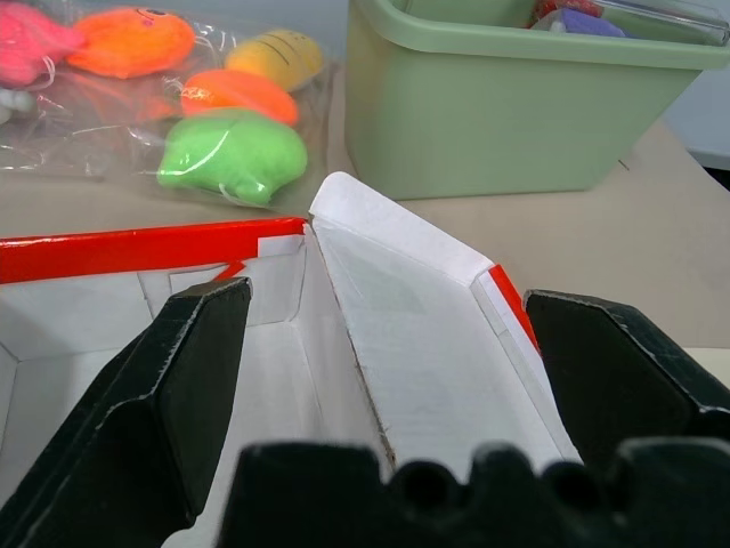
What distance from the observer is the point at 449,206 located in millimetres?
376

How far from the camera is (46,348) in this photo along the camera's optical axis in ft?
0.70

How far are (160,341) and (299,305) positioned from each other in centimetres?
18.3

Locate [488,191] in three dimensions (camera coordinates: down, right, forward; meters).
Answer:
(-0.070, 0.108, 0.380)

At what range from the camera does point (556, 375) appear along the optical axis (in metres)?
0.09

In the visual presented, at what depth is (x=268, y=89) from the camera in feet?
1.20

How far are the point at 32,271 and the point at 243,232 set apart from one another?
3.41 inches

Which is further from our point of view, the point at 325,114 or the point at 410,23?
the point at 325,114

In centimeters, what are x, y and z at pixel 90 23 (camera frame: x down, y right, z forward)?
(-19.7, -21.2, 34.9)

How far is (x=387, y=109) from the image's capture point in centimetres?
27.9

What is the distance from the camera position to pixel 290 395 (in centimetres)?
23.1

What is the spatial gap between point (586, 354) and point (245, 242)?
0.522 feet

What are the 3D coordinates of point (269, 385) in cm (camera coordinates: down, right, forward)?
(5.8, -4.7, 23.3)

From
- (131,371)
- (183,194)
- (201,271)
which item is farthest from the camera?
(183,194)

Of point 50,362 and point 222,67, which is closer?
point 50,362

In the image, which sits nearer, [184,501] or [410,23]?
[184,501]

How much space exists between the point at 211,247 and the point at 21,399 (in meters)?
0.11

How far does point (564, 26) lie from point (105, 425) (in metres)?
0.39

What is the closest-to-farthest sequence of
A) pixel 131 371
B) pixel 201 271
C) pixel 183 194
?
pixel 131 371 < pixel 201 271 < pixel 183 194

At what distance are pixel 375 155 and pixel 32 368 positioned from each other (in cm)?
23.1

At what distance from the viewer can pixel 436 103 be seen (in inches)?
11.25

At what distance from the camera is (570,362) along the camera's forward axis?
82 mm

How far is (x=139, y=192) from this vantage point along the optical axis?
0.31m
